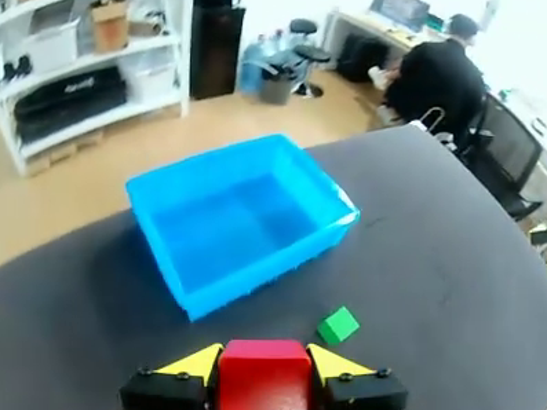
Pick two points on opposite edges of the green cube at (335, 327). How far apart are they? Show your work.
Physical span ≈ 4.2 cm
Edges: (321, 338), (353, 316)
Span in the image = sqrt((353 - 321)^2 + (338 - 316)^2) = 39 px
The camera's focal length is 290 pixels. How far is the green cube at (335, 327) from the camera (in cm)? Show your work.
Depth = focal length * physical span / span in the image = 290 * 4.2 / 39 = 31.2 cm
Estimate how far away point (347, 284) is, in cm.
35.4
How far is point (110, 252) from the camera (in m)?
0.328
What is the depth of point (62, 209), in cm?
118.1
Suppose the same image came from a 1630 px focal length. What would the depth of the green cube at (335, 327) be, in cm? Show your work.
Depth = focal length * physical span / span in the image = 1630 * 4.2 / 39 = 175.5 cm
